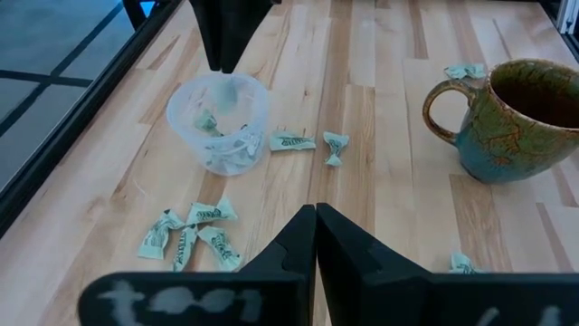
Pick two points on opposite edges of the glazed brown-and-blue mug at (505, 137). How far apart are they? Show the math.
True size: about 12.1 cm
Edge pixels: (497, 65), (510, 181)
Size in the image = sqrt((510 - 497)^2 + (181 - 65)^2) = 117 px
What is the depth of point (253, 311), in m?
0.04
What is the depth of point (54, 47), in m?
2.01
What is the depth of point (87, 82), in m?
1.77
